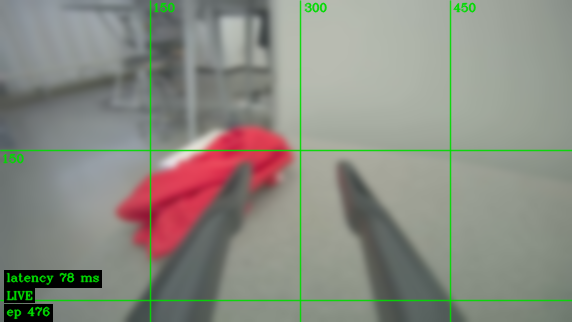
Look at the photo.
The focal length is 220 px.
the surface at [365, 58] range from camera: 61.9 cm
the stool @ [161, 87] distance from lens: 131.5 cm
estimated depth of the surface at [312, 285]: 22.4 cm
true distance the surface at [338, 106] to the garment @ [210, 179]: 55.3 cm
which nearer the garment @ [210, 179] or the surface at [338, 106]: The garment @ [210, 179]
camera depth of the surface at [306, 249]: 25.7 cm
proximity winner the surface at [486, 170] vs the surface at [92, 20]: The surface at [486, 170]
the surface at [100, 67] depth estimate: 253.1 cm
